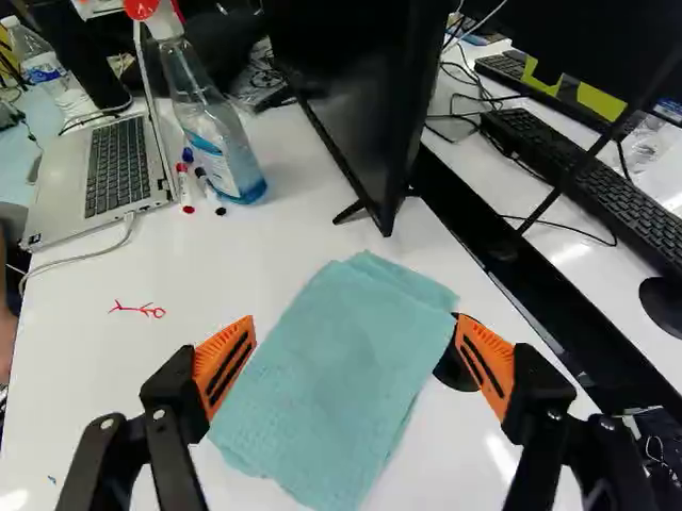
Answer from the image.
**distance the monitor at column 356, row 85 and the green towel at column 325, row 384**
12.5in

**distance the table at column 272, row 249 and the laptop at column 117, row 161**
14.7in

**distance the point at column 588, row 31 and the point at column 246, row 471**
25.3in

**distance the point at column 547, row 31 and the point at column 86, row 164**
31.5in

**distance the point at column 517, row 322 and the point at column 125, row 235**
22.4in

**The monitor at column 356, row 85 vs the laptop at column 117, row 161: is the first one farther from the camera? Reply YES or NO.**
NO

